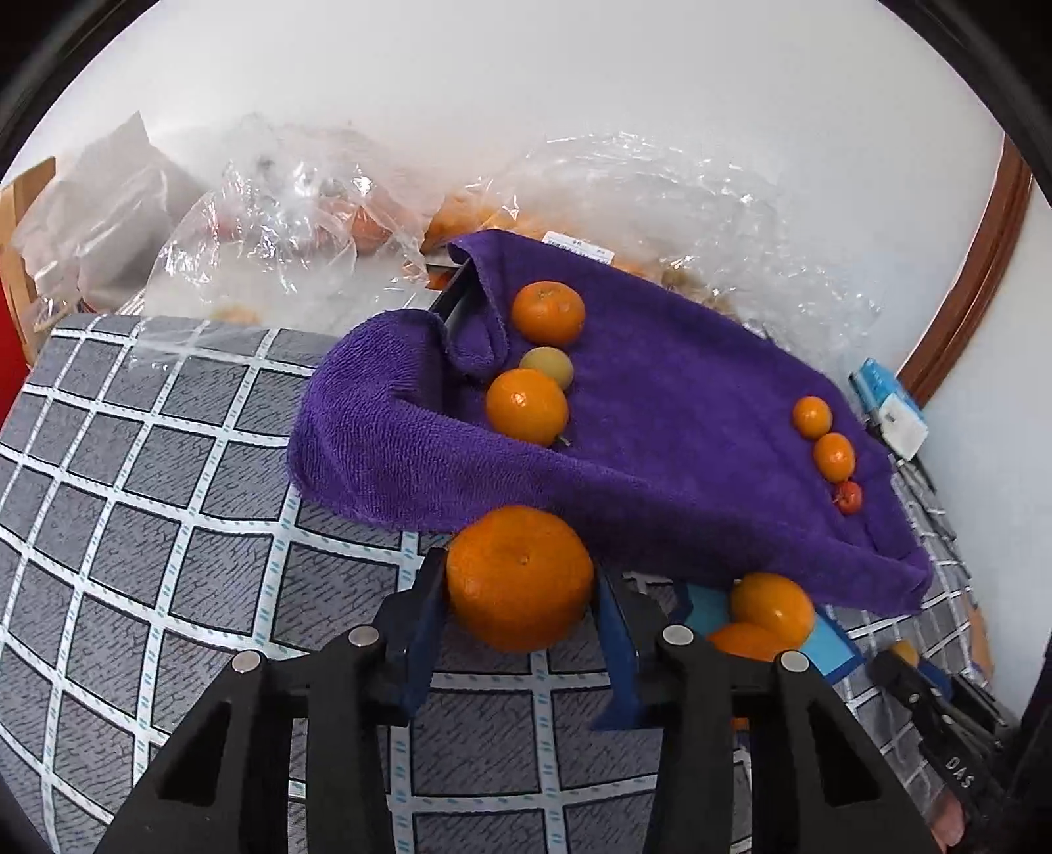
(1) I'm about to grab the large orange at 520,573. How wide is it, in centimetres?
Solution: It's about 3.9 cm across.
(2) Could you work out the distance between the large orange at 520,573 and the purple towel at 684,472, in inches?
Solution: Approximately 4.7 in.
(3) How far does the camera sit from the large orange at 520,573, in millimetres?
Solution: Roughly 98 mm from the viewpoint.
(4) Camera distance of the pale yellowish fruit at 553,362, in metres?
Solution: It's 0.180 m away.
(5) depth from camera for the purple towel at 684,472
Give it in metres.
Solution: It's 0.185 m away.
